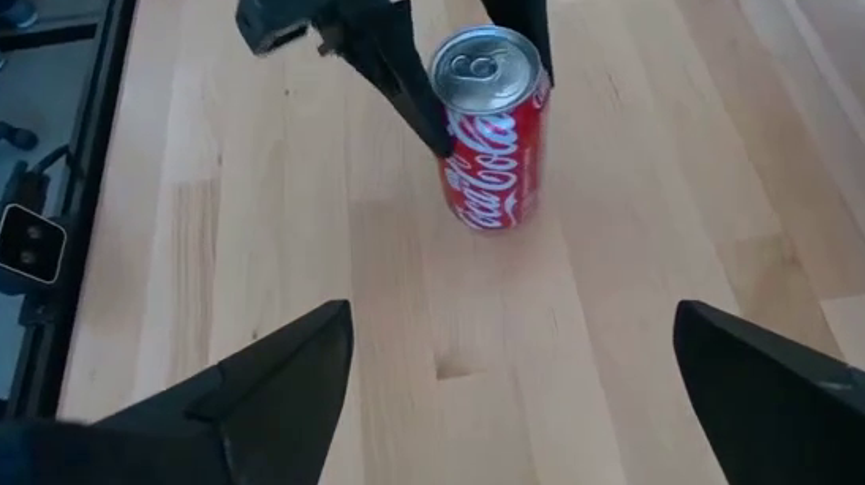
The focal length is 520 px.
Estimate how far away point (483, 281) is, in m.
0.33
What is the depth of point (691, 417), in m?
0.29
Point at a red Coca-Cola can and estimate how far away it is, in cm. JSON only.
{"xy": [489, 73], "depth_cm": 24.7}
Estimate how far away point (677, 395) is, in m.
0.29
